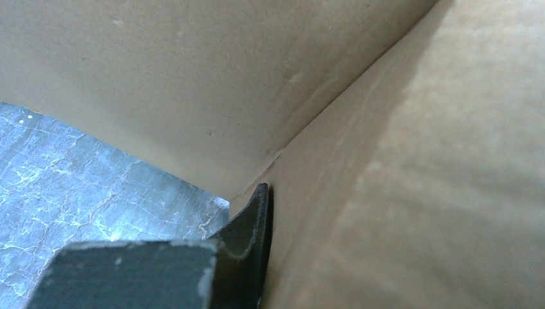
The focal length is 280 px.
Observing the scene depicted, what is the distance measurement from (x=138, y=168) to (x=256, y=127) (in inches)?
7.03

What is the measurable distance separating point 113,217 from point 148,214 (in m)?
0.030

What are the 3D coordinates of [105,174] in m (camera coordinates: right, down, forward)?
(-0.161, 0.018, 0.259)

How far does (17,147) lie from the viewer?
239 mm

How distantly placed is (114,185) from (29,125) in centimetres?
8.7

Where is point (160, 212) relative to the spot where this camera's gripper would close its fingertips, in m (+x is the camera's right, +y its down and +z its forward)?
(-0.111, 0.038, 0.121)

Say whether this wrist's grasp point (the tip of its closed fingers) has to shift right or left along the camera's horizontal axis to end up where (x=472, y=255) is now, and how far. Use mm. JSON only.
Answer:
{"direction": "right", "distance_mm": 34}

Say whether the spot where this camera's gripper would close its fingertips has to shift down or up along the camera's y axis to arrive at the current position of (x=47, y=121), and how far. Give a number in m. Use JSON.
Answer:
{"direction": "up", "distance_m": 0.049}

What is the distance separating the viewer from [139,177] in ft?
0.883

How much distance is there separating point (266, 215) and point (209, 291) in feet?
0.233

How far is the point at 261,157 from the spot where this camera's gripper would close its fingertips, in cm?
2.4

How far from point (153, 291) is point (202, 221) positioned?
0.870 feet

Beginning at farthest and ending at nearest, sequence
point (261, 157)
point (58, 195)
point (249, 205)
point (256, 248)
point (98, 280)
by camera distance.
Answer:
1. point (58, 195)
2. point (261, 157)
3. point (249, 205)
4. point (256, 248)
5. point (98, 280)

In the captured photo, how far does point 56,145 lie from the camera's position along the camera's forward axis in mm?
249

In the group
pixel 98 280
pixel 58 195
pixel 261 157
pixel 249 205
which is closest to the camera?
pixel 98 280

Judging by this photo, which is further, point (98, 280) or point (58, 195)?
point (58, 195)

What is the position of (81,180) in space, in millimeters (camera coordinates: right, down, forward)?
(-178, 23, 251)

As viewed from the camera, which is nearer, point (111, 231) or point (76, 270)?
point (76, 270)

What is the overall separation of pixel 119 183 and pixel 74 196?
3.7cm

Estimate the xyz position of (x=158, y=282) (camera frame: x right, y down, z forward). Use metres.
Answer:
(-0.013, 0.014, 0.031)

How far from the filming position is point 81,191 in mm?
250

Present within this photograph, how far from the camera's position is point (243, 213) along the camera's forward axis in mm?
103

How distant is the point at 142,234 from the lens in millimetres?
261

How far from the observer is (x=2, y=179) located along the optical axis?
23.1 centimetres

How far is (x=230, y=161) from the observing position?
0.179 meters

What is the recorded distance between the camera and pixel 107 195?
257 mm
